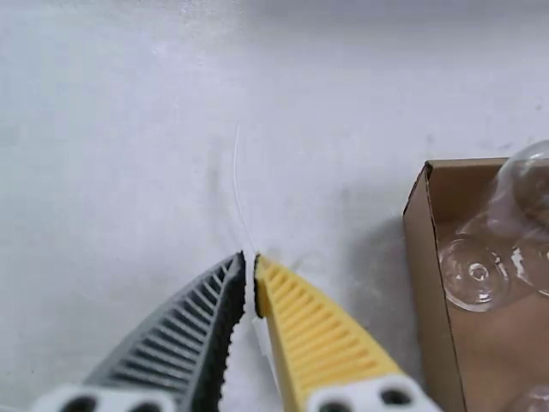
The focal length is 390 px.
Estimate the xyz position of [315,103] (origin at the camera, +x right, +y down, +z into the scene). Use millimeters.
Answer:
(25, -66, 248)

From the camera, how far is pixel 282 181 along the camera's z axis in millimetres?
222

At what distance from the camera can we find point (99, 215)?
21.6 cm

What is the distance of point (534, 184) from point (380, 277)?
8.6cm

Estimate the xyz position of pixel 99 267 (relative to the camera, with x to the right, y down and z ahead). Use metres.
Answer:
(-0.091, 0.031, 0.201)

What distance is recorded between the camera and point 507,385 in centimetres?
17.5

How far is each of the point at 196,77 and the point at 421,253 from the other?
18.2cm

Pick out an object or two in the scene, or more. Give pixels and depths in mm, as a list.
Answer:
- white table (104,129): 244 mm

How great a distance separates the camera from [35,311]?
19.2 centimetres

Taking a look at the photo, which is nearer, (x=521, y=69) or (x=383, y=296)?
(x=383, y=296)

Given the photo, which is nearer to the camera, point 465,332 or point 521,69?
point 465,332

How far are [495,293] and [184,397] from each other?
0.569ft

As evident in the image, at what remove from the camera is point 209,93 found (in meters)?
0.26

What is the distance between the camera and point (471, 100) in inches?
9.72

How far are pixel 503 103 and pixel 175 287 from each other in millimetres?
227

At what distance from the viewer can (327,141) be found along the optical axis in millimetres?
235

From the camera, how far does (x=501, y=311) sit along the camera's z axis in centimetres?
18.9

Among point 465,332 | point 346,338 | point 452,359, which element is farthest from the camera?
point 465,332
